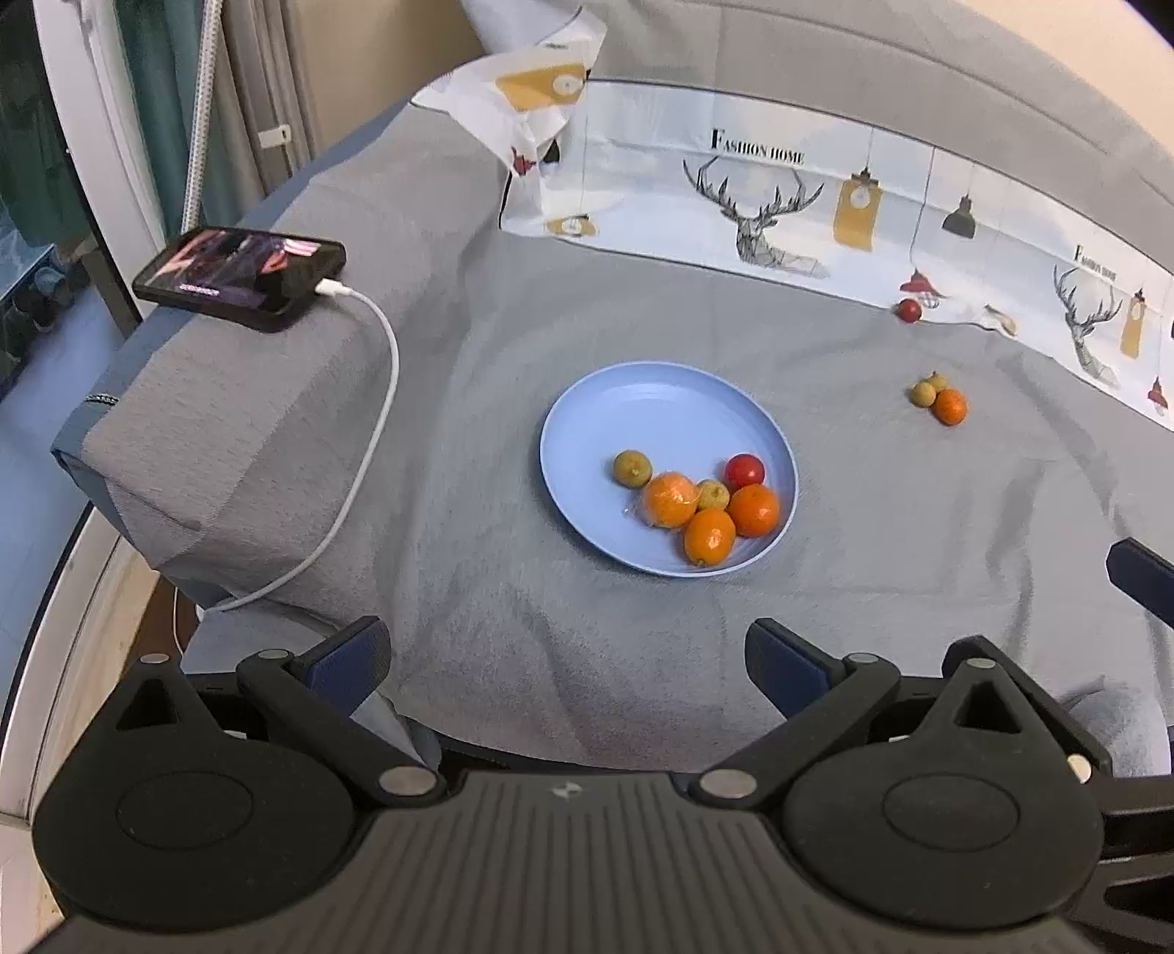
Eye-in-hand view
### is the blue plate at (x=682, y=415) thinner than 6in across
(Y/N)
N

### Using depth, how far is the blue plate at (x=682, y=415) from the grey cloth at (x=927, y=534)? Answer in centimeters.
Best guess: 23.7cm.

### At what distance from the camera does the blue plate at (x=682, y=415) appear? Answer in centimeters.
Approximately 43.9cm.

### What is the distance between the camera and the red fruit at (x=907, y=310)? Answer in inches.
21.5in, roughly.

